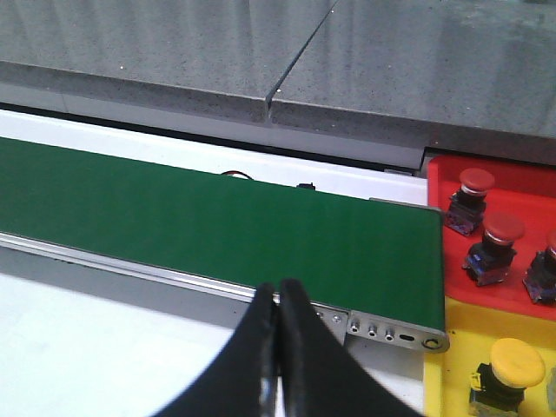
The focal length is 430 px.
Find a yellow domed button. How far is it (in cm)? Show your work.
Location: (518, 365)
Edge pixels: (491, 363), (544, 363)
Apparent size = 544 - 491 = 53 px
Real size ≈ 3.7 cm
Distance = focal length * real size / apparent size = 430 * 3.7 / 53 = 30.0 cm
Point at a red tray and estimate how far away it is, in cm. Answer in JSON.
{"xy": [524, 191], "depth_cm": 57.9}
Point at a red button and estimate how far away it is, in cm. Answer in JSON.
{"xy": [505, 226], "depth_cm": 42.4}
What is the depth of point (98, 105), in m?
0.70
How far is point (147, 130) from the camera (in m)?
0.71
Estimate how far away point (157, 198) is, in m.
0.47
